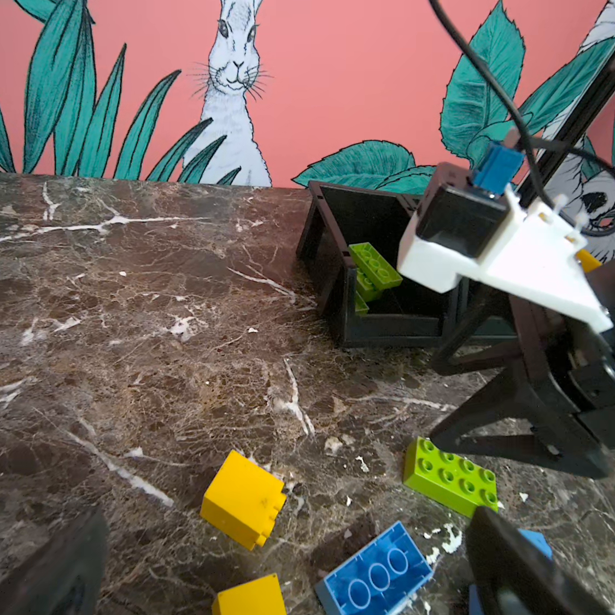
How far in the gripper's pointing direction does the yellow studded plastic brick located at 244,499 lie beyond the fingertips (cm)?
approx. 8.7 centimeters
Suppose you drive the end effector forward by 9.9 centimeters. Would you still come up short of the green lego located at 441,474? Write 1 for yes and 0 for no.
1
The yellow studded plastic brick located at 244,499 right of the gripper? Write 1 for yes and 0 for no.
0
Is the green lego located at 441,474 located at the right of the gripper, in this picture? Write 1 for yes and 0 for no.
1
